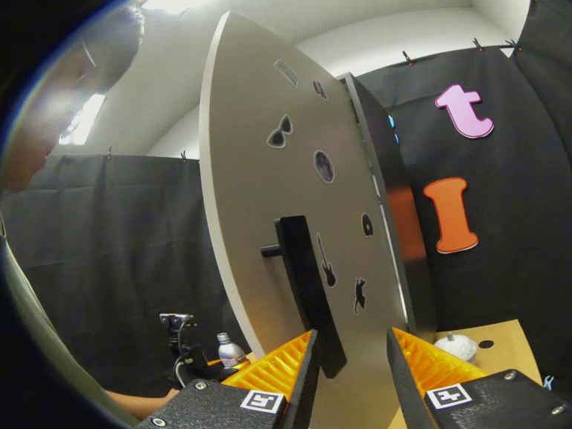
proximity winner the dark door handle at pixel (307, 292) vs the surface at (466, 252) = the dark door handle at pixel (307, 292)
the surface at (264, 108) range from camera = 18.9 cm
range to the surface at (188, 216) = 109.9 cm
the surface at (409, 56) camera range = 53.1 cm
